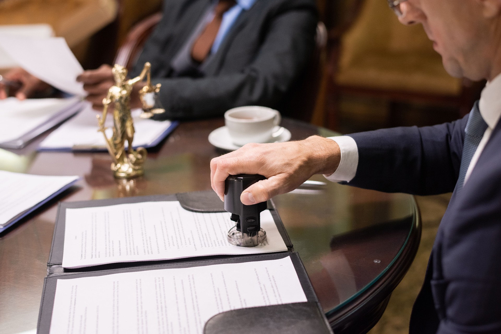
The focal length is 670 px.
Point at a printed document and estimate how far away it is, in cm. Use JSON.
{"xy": [153, 234], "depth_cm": 92.6}
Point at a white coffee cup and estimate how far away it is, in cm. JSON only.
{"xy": [251, 123], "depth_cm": 117.1}
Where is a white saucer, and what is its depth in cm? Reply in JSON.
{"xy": [229, 145], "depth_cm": 121.3}
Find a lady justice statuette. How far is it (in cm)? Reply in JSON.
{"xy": [125, 120], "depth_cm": 110.3}
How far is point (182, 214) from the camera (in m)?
0.978
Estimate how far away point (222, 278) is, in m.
0.838
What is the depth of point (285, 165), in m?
0.926
